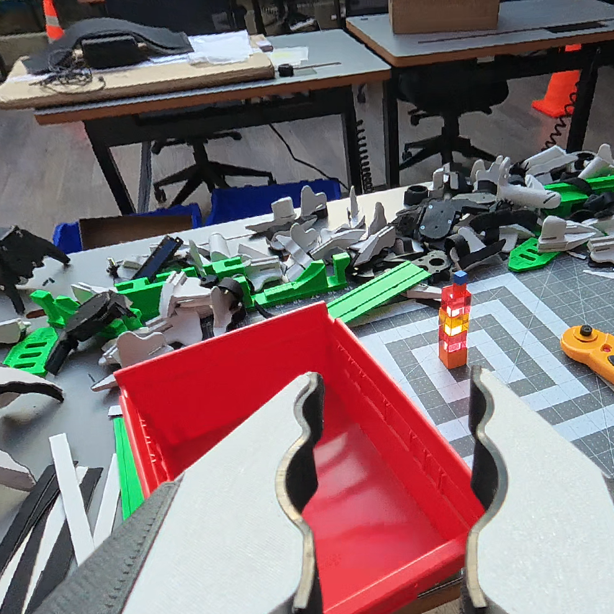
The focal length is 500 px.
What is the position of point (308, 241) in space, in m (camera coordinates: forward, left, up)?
(0.828, -0.011, 0.093)

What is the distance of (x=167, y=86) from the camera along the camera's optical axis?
202.1 centimetres

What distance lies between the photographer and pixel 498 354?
58.3 centimetres

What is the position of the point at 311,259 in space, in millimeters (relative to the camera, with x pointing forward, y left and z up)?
(798, -15, 64)

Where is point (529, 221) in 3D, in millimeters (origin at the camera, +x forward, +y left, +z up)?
(773, -348, 129)

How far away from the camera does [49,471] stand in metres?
0.534

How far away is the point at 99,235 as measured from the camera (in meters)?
2.173

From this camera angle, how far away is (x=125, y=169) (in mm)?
3709

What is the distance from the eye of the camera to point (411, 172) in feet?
10.392

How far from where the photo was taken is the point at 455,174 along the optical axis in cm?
94.2

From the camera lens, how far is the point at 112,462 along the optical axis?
0.542m

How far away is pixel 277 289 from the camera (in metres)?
0.740
